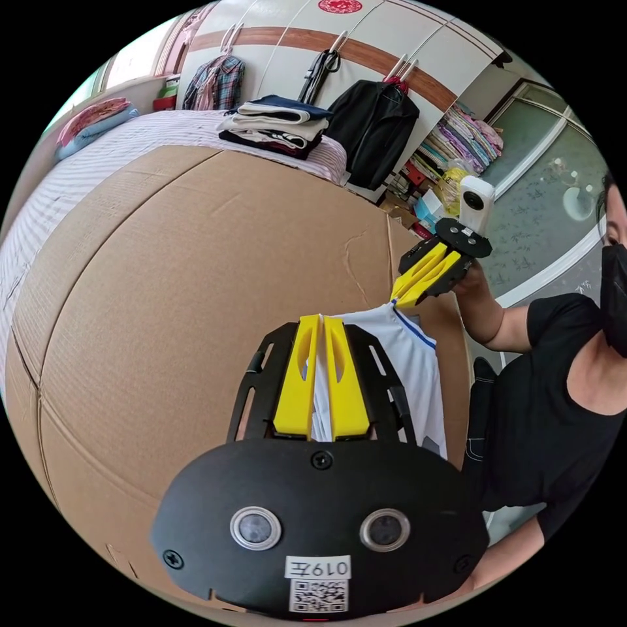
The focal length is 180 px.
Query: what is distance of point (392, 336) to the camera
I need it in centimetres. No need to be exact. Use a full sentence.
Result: From where the picture was taken, point (392, 336) is about 28 cm away.
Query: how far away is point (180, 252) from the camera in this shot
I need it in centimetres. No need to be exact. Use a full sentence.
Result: Relative to the camera, point (180, 252) sits at a depth of 24 cm.
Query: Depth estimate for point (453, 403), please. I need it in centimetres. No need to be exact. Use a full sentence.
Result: The camera is separated from point (453, 403) by 33 cm.
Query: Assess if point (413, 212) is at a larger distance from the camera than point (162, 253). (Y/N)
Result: Y.
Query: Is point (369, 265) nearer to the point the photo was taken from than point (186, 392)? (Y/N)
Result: N.
